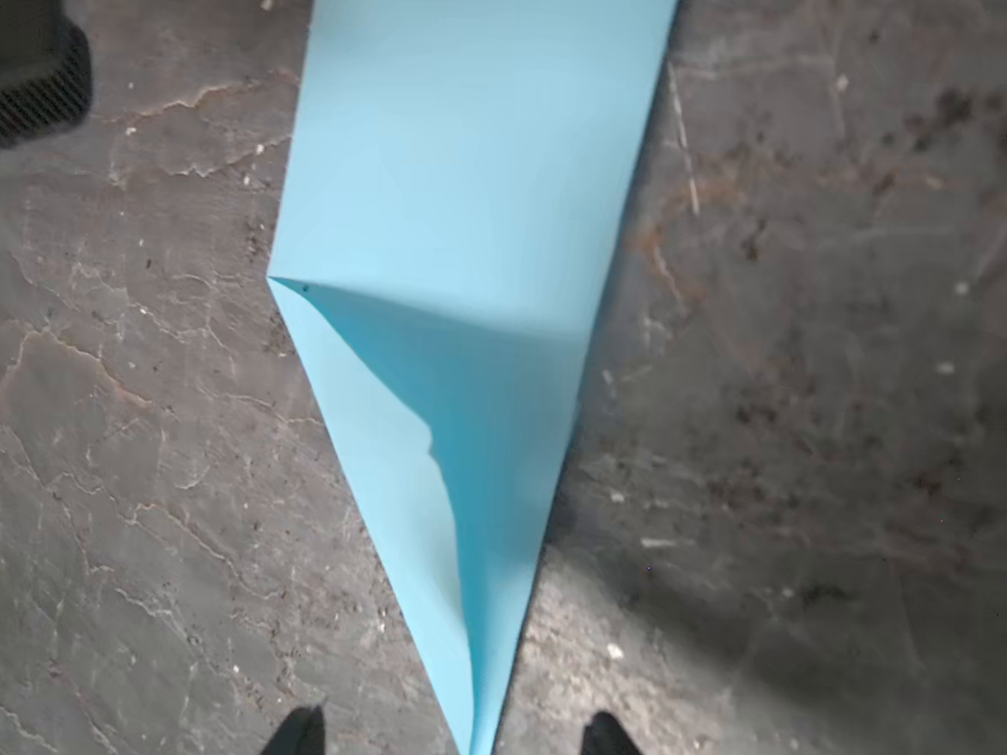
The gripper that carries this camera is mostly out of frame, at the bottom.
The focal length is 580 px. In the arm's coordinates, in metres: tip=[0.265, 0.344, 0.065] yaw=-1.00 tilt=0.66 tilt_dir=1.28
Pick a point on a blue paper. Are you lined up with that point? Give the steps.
Blue paper: pixel (496, 3)
Where the gripper would land if lowered straight down: (541, 632)
Offset right in the picture ≈ -0.008 m
Offset up in the picture ≈ 0.143 m
Picture right, in the arm's axes = (cos(yaw), sin(yaw)) = (cos(-1.00), sin(-1.00)) = (0.540, -0.841)
Picture up, in the arm's axes = (-sin(yaw), cos(yaw)) = (0.841, 0.540)
Move = offset right * picture right + offset up * picture up = -0.008 * (0.540, -0.841) + 0.143 * (0.841, 0.540) = (0.116, 0.084) m
Target = tip + move = (0.265, 0.344) + (0.116, 0.084) = (0.381, 0.428) m
Length of the move = sqrt(0.116^2 + 0.084^2) = 0.143 m
Lined up (within 0.02 m)? 0.143 >= 0.02, so no
